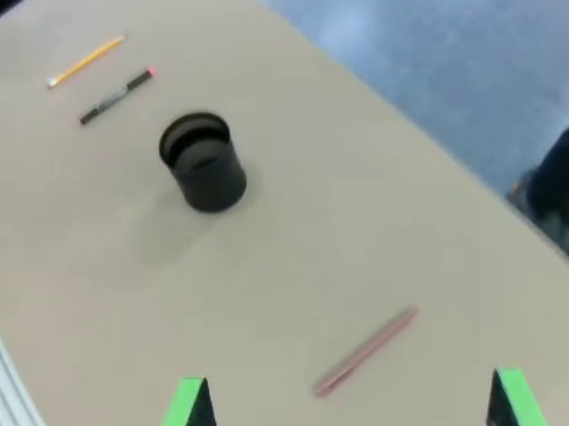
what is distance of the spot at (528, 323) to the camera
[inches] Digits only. 20.6
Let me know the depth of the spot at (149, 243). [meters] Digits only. 0.628
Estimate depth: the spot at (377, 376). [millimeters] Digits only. 522
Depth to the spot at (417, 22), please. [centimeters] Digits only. 202.2
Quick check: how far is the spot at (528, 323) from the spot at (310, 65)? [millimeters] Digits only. 458
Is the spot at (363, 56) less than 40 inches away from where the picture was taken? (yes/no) No
